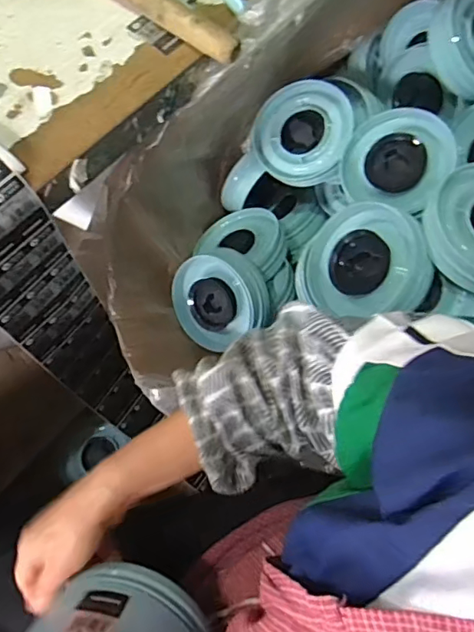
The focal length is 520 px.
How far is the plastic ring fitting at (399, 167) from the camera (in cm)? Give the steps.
Edge pixels: (341, 163), (458, 163)
Real span ≈ 13.8 cm
Span in pixels = 458 − 341 = 117 px
Depth = focal length × real span ÷ span in pixels = 520 × 13.8 ÷ 117 = 61.3 cm
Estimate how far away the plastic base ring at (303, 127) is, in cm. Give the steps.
Edge pixels: (303, 80), (303, 187)
Real span ≈ 14.4 cm
Span in pixels = 187 − 80 = 107 px
Depth = focal length × real span ÷ span in pixels = 520 × 14.4 ÷ 107 = 70.0 cm
